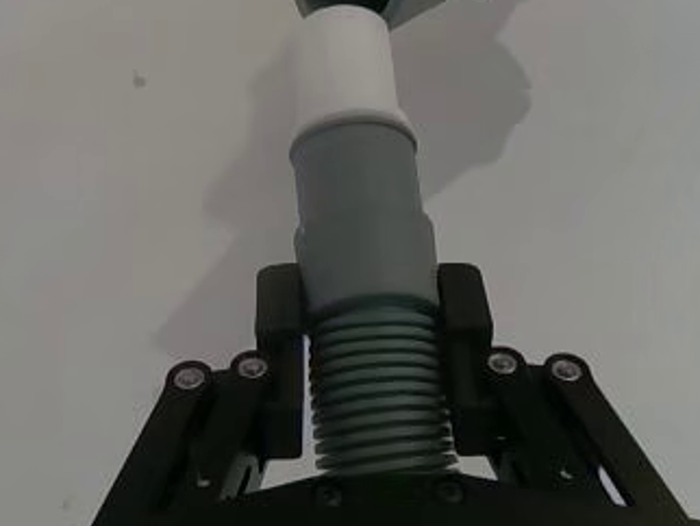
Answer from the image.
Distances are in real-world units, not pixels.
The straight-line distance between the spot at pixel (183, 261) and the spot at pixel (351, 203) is 4.9 in.
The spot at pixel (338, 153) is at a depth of 6.7 in.
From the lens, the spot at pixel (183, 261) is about 10.9 in away.
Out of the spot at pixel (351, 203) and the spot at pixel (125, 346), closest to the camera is the spot at pixel (351, 203).
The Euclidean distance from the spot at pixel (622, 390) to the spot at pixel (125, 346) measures 5.9 in.
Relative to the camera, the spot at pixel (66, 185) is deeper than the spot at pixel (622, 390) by 1.5 in.
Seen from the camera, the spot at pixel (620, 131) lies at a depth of 11.5 in.
